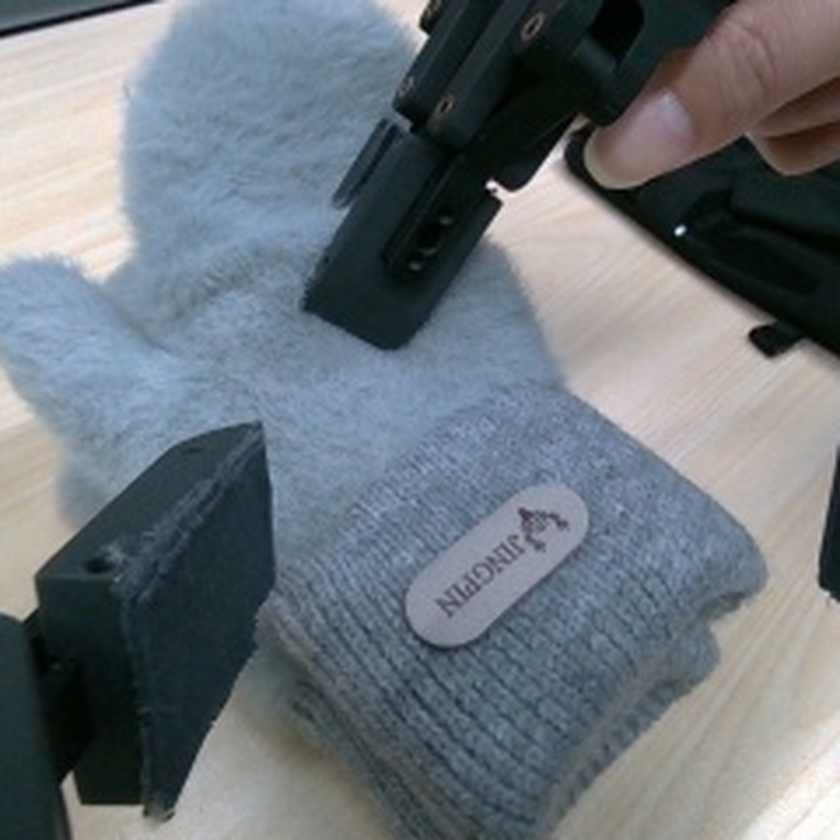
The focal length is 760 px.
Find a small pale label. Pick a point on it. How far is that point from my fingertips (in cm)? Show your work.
Where the fingertips would meet: at (548, 470), depth: about 11.4 cm
Small pale label: at (474, 582), depth: about 13.4 cm
Ahead = object depth - fingertip depth = 13.4 - 11.4 = 2.0 cm
Right of the fingertips: about -1.1 cm
Down from the fingertips: about 2.1 cm
Total distance = sqrt(ahead^2 + right^2 + down^2) = sqrt(2.0^2 + (-1.1)^2 + 2.1^2) = 3.1 cm
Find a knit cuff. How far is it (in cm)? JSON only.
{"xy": [481, 726], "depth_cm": 12.0}
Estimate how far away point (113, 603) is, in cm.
6.5
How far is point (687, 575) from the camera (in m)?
0.137
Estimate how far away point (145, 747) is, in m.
0.069
